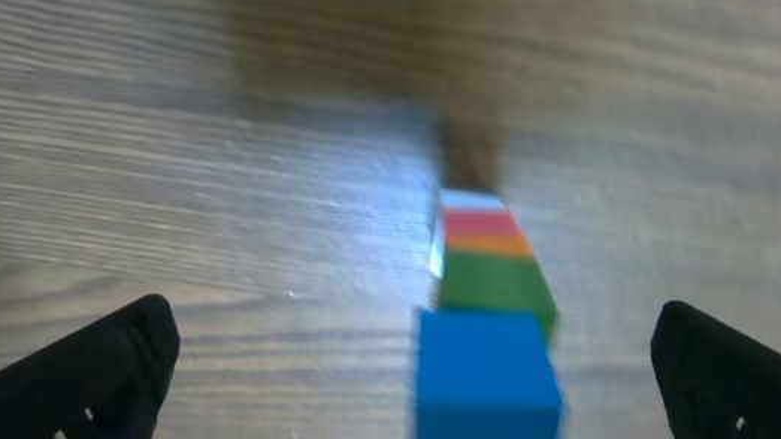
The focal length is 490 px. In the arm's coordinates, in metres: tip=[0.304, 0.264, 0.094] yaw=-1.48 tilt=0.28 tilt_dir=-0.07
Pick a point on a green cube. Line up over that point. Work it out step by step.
Green cube: at (499, 288)
Where the gripper would land: (423, 161)
Gap right in the image ~ 0.020 m
Gap up in the image ~ -0.009 m
Image right, in the arm's axes = (cos(yaw), sin(yaw)) = (cos(-1.48), sin(-1.48)) = (0.091, -0.996)
Image up, in the arm's axes = (-sin(yaw), cos(yaw)) = (0.996, 0.091)
Move = gap right * image right + gap up * image up = 0.020 * (0.091, -0.996) + (-0.009) * (0.996, 0.091) = (-0.007, -0.021) m
New position = tip + move = (0.304, 0.264) + (-0.007, -0.021) = (0.297, 0.243) m
Length of the move = sqrt((-0.007)**2 + (-0.021)**2) = 0.022 m
Lined up to begin with (within 0.02 m)? 0.022 >= 0.02, so no
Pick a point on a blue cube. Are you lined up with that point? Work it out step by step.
Blue cube: at (487, 365)
Where the gripper would land: (423, 161)
Gap right in the image ~ 0.014 m
Gap up in the image ~ -0.011 m
Image right, in the arm's axes = (cos(yaw), sin(yaw)) = (cos(-1.48), sin(-1.48)) = (0.091, -0.996)
Image up, in the arm's axes = (-sin(yaw), cos(yaw)) = (0.996, 0.091)
Move = gap right * image right + gap up * image up = 0.014 * (0.091, -0.996) + (-0.011) * (0.996, 0.091) = (-0.010, -0.015) m
New position = tip + move = (0.304, 0.264) + (-0.010, -0.015) = (0.294, 0.249) m
Length of the move = sqrt((-0.010)**2 + (-0.015)**2) = 0.018 m
Lined up (within 0.02 m)? 0.018 < 0.02, so yes
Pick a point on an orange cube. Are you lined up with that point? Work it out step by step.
Orange cube: at (487, 244)
Where the gripper would land: (423, 161)
Gap right in the image ~ 0.019 m
Gap up in the image ~ -0.008 m
Image right, in the arm's axes = (cos(yaw), sin(yaw)) = (cos(-1.48), sin(-1.48)) = (0.091, -0.996)
Image up, in the arm's axes = (-sin(yaw), cos(yaw)) = (0.996, 0.091)
Move = gap right * image right + gap up * image up = 0.019 * (0.091, -0.996) + (-0.008) * (0.996, 0.091) = (-0.006, -0.020) m
New position = tip + move = (0.304, 0.264) + (-0.006, -0.020) = (0.298, 0.244) m
Length of the move = sqrt((-0.006)**2 + (-0.020)**2) = 0.021 m
Lined up (within 0.02 m)? 0.021 >= 0.02, so no
